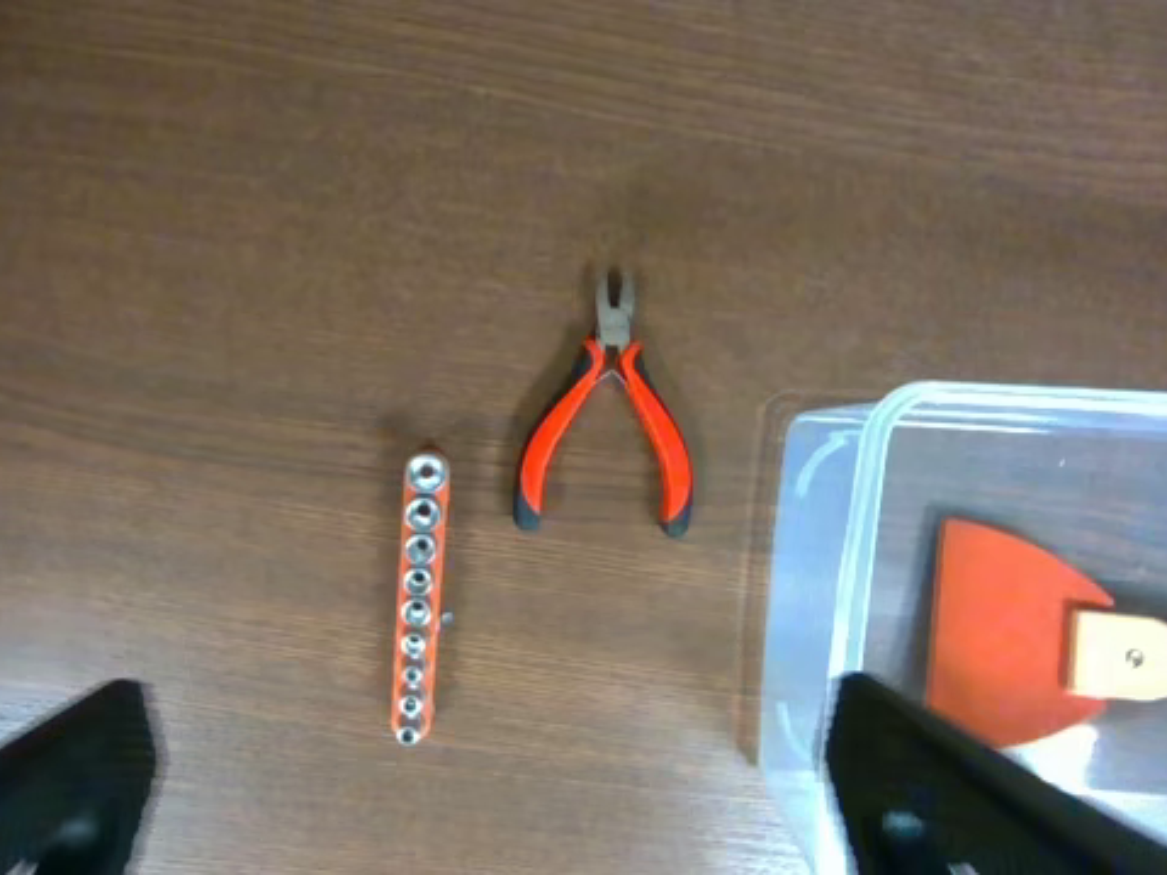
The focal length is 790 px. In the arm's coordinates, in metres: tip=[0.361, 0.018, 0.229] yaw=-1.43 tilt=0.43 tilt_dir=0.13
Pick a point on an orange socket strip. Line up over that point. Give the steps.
Orange socket strip: at (426, 477)
Spot straight below the gripper: (491, 504)
Error right in the image ≈ -0.027 m
Error up in the image ≈ 0.012 m
Image right, in the arm's axes = (cos(yaw), sin(yaw)) = (cos(-1.43), sin(-1.43)) = (0.140, -0.990)
Image up, in the arm's axes = (-sin(yaw), cos(yaw)) = (0.990, 0.140)
Move = error right × image right + error up × image up = -0.027 × (0.140, -0.990) + 0.012 × (0.990, 0.140) = (0.008, 0.028) m
Target = tip + move = (0.361, 0.018) + (0.008, 0.028) = (0.369, 0.046) m
Length of the move = √(0.008² + 0.028²) = 0.029 m
Already lined up (within 0.02 m)? 0.029 ≥ 0.02, so no
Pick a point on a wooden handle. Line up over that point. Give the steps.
Wooden handle: at (1139, 659)
Spot straight below the gripper: (491, 504)
Error right in the image ≈ 0.268 m
Error up in the image ≈ -0.062 m
Image right, in the arm's axes = (cos(yaw), sin(yaw)) = (cos(-1.43), sin(-1.43)) = (0.140, -0.990)
Image up, in the arm's axes = (-sin(yaw), cos(yaw)) = (0.990, 0.140)
Move = error right × image right + error up × image up = 0.268 × (0.140, -0.990) + (-0.062) × (0.990, 0.140) = (-0.024, -0.274) m
Target = tip + move = (0.361, 0.018) + (-0.024, -0.274) = (0.337, -0.256) m
Length of the move = √((-0.024)² + (-0.274)²) = 0.275 m
Already lined up (within 0.02 m)? 0.275 ≥ 0.02, so no
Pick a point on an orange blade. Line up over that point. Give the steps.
Orange blade: at (1010, 591)
Spot straight below the gripper: (491, 504)
Error right in the image ≈ 0.217 m
Error up in the image ≈ -0.036 m
Image right, in the arm's axes = (cos(yaw), sin(yaw)) = (cos(-1.43), sin(-1.43)) = (0.140, -0.990)
Image up, in the arm's axes = (-sin(yaw), cos(yaw)) = (0.990, 0.140)
Move = error right × image right + error up × image up = 0.217 × (0.140, -0.990) + (-0.036) × (0.990, 0.140) = (-0.005, -0.220) m
Target = tip + move = (0.361, 0.018) + (-0.005, -0.220) = (0.356, -0.202) m
Length of the move = √((-0.005)² + (-0.220)²) = 0.220 m
Already lined up (within 0.02 m)? 0.220 ≥ 0.02, so no
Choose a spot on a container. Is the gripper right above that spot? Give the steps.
Container: at (1122, 475)
Spot straight below the gripper: (491, 504)
Error right in the image ≈ 0.272 m
Error up in the image ≈ 0.013 m
Image right, in the arm's axes = (cos(yaw), sin(yaw)) = (cos(-1.43), sin(-1.43)) = (0.140, -0.990)
Image up, in the arm's axes = (-sin(yaw), cos(yaw)) = (0.990, 0.140)
Move = error right × image right + error up × image up = 0.272 × (0.140, -0.990) + 0.013 × (0.990, 0.140) = (0.051, -0.267) m
Target = tip + move = (0.361, 0.018) + (0.051, -0.267) = (0.412, -0.249) m
Length of the move = √(0.051² + (-0.267)²) = 0.272 m
Lined up (within 0.02 m)? 0.272 ≥ 0.02, so no
